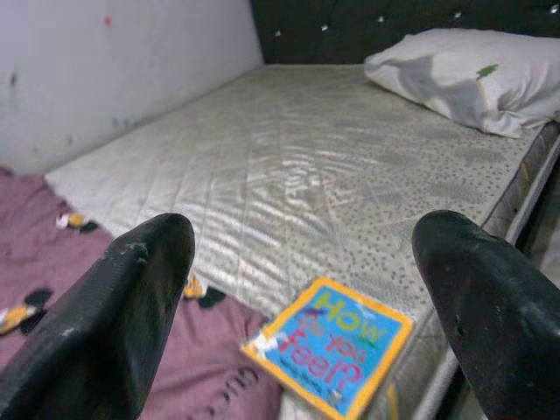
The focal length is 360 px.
(1) distance from camera to the white pillow at [464, 73]?
Solution: approx. 89 cm
(2) How far is the bright picture book at [332, 344] from the white pillow at [464, 73]?
Solution: approx. 77 cm
(3) In this photo, does the bright picture book at [332, 344] lie less than 20 cm from the point the shot was taken from? True or false?
Solution: false
(4) What distance separates the surface at [533, 48] from the camera?
Solution: approx. 85 cm
(5) Does the surface at [238, 154] lie beyond 50 cm of the camera? True or false?
Solution: true
(6) Compute the depth of the surface at [400, 216] in camera coordinates.
Solution: approx. 67 cm
(7) What depth does the camera see the surface at [404, 188] at?
Solution: approx. 74 cm
(8) Which object has the greater depth, the surface at [25, 192] or the surface at [529, 176]?
Solution: the surface at [25, 192]
